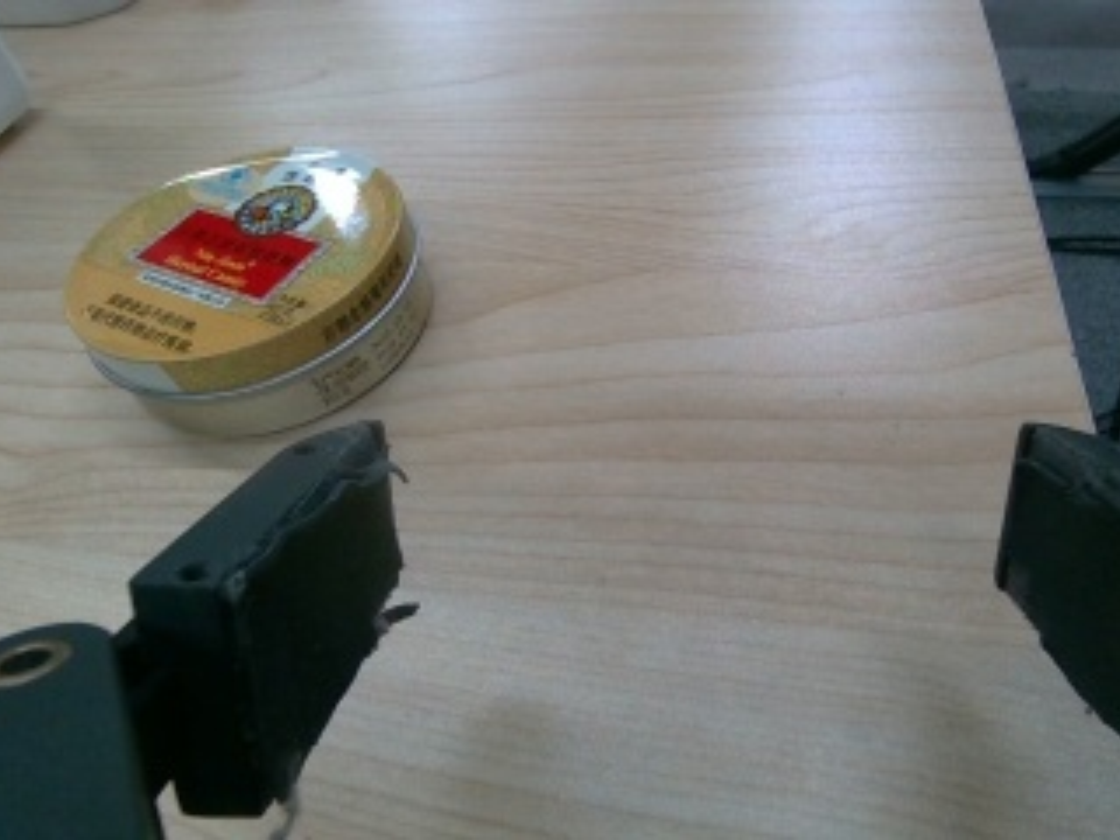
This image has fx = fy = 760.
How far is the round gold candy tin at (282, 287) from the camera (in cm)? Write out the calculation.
Physical size ≈ 6.3 cm
Edges: (88, 346), (416, 248)
Size in the image = √((416 − 88)² + (346 − 248)²) = 342 px
Distance from the camera = focal length × physical size / size in the image = 760 × 6.3 / 342 = 14.0 cm
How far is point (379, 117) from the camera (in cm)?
23.2
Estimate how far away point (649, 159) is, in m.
0.205
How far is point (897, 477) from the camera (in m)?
0.134
